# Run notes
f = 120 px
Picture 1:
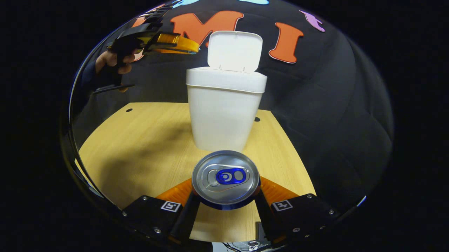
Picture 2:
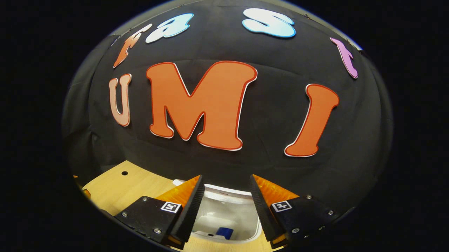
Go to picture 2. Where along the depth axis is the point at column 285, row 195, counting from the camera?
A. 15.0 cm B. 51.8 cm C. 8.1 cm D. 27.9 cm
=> C.
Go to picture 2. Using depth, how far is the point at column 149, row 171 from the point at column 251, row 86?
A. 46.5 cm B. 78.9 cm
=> B.
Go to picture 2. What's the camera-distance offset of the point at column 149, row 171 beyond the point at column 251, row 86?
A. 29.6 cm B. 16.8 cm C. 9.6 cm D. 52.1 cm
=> A.
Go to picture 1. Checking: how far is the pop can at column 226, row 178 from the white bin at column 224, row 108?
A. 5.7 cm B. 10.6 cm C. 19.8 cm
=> C.
